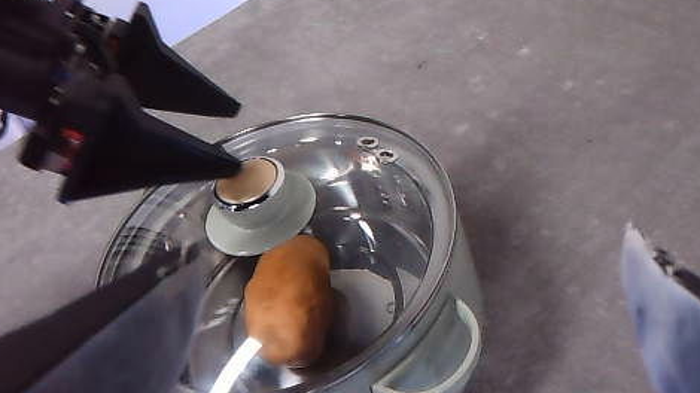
I need to move sideways to line up with the orange-brown potato located at 289,296, and the move is 8 cm to the left.
In the wrist camera image, the vertical offset of the orange-brown potato located at 289,296 from the gripper's pointing line is 19 cm down.
